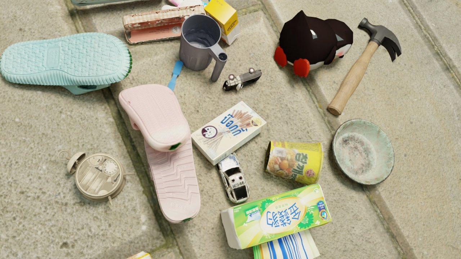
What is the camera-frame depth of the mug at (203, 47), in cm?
73.2
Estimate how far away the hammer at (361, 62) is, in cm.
85.6
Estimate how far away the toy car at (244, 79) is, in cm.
76.5
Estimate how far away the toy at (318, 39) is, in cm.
79.4
